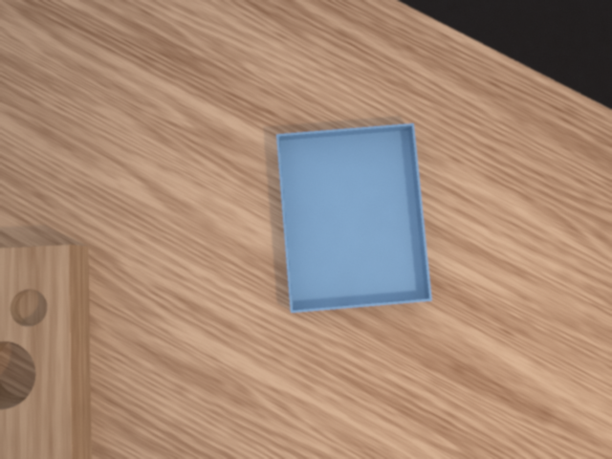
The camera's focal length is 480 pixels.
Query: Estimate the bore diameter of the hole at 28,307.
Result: 27 mm
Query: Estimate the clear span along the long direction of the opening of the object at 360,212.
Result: 135 mm
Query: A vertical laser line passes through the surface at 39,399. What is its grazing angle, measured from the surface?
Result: 90 degrees
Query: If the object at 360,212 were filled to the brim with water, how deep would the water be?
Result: 13 mm
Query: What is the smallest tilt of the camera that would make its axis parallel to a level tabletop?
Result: 86 degrees
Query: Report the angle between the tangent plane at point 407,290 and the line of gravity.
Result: 90 degrees
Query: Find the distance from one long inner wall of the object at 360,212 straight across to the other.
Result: 105 mm
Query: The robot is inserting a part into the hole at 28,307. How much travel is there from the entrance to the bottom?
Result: 11 mm
